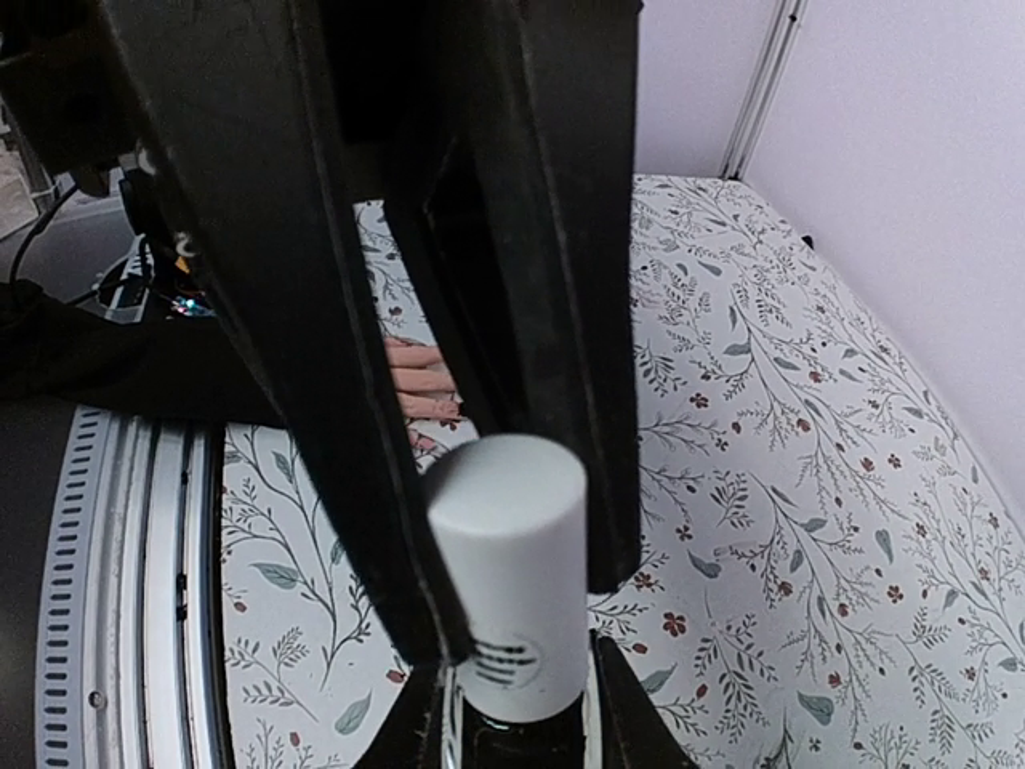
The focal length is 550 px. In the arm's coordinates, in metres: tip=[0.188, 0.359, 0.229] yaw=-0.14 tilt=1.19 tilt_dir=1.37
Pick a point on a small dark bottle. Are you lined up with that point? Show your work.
Small dark bottle: at (486, 742)
Where the gripper would land if it went straight down: (521, 660)
Gap right in the picture ≈ -0.009 m
Gap up in the picture ≈ -0.019 m
Picture right, in the arm's axes = (cos(yaw), sin(yaw)) = (cos(-0.14), sin(-0.14)) = (0.990, -0.140)
Picture up, in the arm's axes = (-sin(yaw), cos(yaw)) = (0.140, 0.990)
Move = gap right × picture right + gap up × picture up = -0.009 × (0.990, -0.140) + (-0.019) × (0.140, 0.990) = (-0.012, -0.018) m
Target = tip + move = (0.188, 0.359) + (-0.012, -0.018) = (0.176, 0.341) m
Distance to move = √((-0.012)² + (-0.018)²) = 0.022 m
Lined up (within 0.02 m)? 0.022 ≥ 0.02, so no
